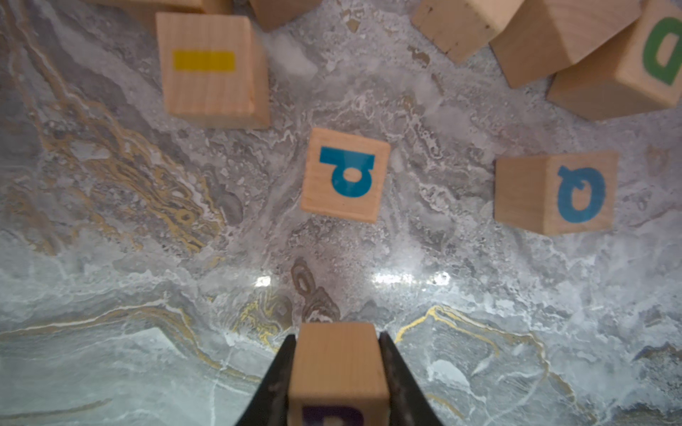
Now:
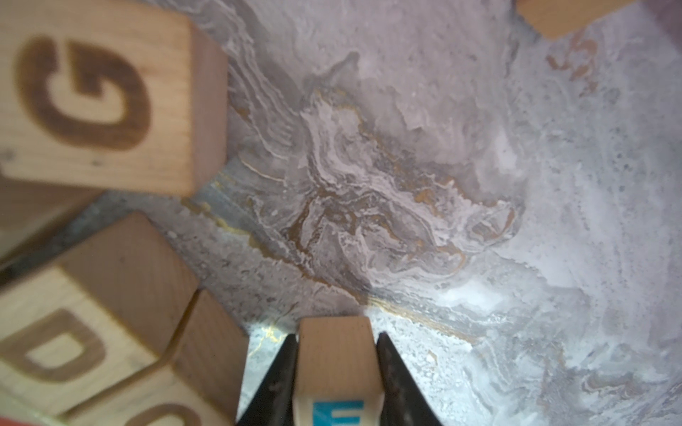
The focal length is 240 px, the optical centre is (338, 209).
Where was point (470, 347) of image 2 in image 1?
out of view
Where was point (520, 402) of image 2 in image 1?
out of view
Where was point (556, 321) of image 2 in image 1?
out of view
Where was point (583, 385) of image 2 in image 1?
out of view
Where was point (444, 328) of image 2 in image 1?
out of view
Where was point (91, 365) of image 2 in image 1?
out of view
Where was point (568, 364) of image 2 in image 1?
out of view
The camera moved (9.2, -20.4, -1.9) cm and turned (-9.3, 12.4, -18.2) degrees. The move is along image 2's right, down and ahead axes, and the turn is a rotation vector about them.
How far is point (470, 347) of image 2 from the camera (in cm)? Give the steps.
In image 1: out of view, so can't triangulate
Estimated depth ≈ 13.0 cm
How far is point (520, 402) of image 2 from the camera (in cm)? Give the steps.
In image 1: out of view, so can't triangulate
Estimated depth ≈ 16.1 cm
